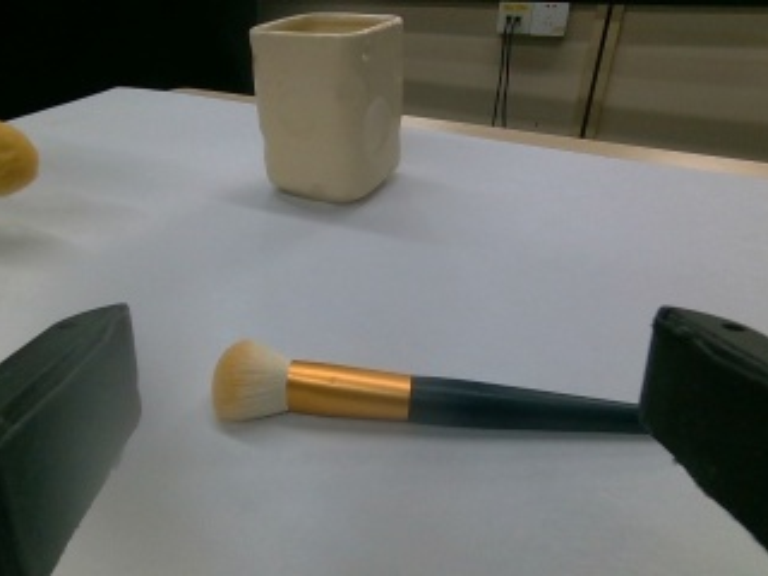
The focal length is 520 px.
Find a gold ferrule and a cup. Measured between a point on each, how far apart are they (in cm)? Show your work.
Gold ferrule: at (332, 390), depth ≈ 19.5 cm
Cup: at (327, 78), depth ≈ 30.7 cm
Gap across the image ≈ 16.2 cm
Depth gap = 30.7 − 19.5 = 11.2 cm
Distance = √(gap across the image² + depth gap²) = √(16.2² + 11.2²) = 19.7 cm
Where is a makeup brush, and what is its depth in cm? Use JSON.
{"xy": [267, 385], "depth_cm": 19.4}
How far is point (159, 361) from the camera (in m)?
0.234
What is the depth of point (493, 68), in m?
1.429
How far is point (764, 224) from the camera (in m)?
0.311
